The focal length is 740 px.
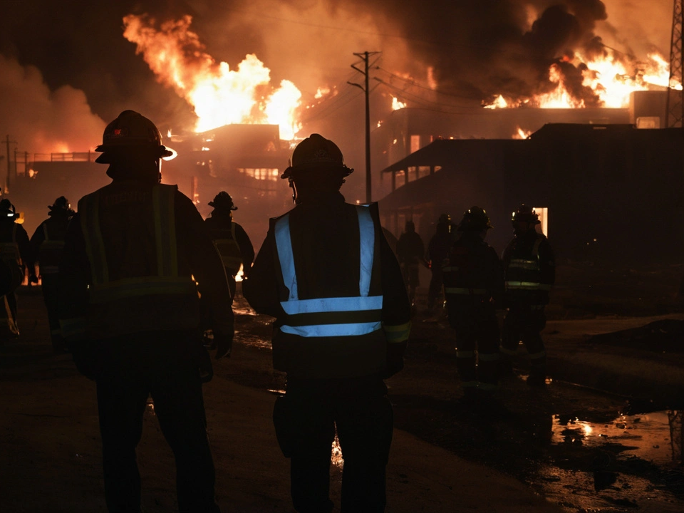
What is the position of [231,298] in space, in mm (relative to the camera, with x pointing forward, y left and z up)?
(3946, 584, -225)

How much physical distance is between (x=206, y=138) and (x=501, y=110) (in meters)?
30.3

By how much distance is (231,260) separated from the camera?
10564 millimetres

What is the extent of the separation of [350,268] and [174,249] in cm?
83

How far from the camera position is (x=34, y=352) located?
382 inches

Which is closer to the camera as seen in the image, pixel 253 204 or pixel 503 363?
pixel 503 363

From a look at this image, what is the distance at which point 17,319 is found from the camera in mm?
12419

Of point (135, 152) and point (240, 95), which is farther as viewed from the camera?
point (240, 95)

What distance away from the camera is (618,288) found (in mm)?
22336

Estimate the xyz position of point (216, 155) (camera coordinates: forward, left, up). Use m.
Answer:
(74.64, 12.54, 10.11)

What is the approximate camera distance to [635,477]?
5.22 metres

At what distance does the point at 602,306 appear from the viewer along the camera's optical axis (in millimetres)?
17370

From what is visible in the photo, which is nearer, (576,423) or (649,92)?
(576,423)

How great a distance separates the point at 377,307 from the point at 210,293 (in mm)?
800

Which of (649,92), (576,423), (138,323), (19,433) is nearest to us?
(138,323)

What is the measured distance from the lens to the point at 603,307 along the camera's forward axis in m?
17.3

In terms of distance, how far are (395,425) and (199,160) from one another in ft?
227

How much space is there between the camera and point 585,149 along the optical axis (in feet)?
122

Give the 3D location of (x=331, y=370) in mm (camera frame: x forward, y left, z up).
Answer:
(3231, 45, -496)

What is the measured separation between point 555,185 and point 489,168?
3494 mm

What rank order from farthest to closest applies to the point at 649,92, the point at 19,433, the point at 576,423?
1. the point at 649,92
2. the point at 576,423
3. the point at 19,433

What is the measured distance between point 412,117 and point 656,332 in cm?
6212

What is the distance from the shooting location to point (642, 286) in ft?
77.7
